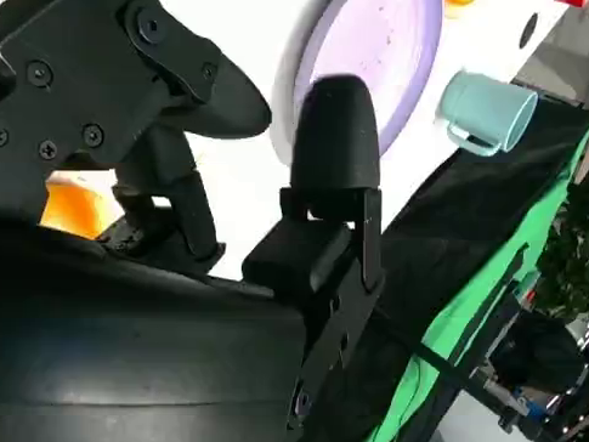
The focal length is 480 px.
Along the viewing direction, how far away is the surface at (349, 434)? Use cm. Number only.
84.7

Judging by depth only, is the surface at (584, 264) nearer to the viewer than the surface at (293, 54)? Yes or no?
No

how far away is the surface at (476, 209) from the camera in this shot
Use cm. Number only.
99.2

